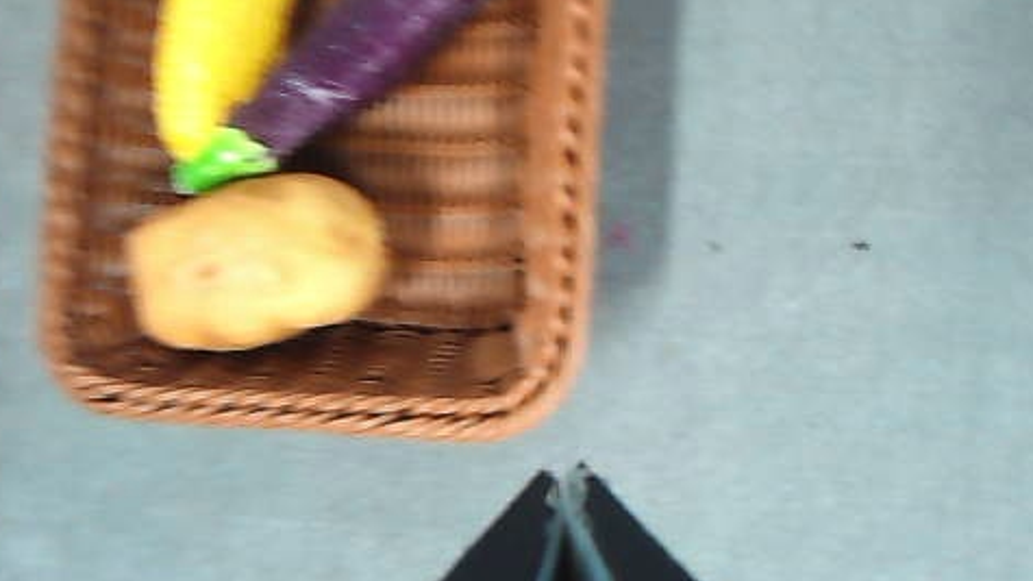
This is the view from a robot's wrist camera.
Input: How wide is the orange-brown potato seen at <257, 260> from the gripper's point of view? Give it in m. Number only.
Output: 0.055
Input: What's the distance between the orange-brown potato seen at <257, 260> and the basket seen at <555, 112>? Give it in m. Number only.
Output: 0.109
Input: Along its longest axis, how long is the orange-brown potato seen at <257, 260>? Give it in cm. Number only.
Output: 9.1
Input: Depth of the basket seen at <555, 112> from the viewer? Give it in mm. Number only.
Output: 323
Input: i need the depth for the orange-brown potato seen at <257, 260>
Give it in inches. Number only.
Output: 12.7
